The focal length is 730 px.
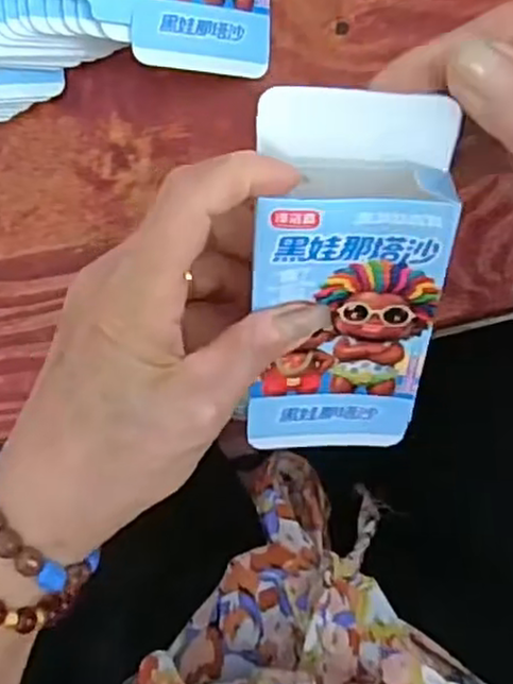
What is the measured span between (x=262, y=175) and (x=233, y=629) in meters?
0.216

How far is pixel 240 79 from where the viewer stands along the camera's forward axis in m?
0.325

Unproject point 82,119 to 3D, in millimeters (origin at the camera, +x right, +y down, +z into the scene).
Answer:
(-81, -104, 326)

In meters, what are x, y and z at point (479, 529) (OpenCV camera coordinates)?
(0.142, 0.118, 0.498)

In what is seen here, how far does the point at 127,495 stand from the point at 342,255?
10.6 cm

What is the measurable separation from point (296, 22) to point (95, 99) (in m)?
0.099

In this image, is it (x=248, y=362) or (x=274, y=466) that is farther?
(x=274, y=466)

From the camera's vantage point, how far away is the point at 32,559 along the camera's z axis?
23.0 centimetres

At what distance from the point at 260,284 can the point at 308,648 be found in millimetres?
171

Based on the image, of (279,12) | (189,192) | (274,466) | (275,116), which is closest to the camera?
(189,192)

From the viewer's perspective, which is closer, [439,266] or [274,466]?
[439,266]

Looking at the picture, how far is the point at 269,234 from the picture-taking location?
0.242 metres

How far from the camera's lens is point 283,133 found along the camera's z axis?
0.240 metres

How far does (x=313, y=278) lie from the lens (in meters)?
0.256

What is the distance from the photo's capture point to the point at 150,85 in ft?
1.063

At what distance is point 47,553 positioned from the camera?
0.234 metres

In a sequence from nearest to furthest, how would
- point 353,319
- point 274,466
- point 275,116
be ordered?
point 275,116 → point 353,319 → point 274,466

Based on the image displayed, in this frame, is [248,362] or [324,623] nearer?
[248,362]

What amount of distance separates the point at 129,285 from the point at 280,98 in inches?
3.16

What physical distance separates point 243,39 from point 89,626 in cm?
30.1

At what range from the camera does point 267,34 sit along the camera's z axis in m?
0.320

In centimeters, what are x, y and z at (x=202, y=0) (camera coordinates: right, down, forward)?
(-2.3, -15.0, 30.6)

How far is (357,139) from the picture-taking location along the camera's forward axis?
24.3cm
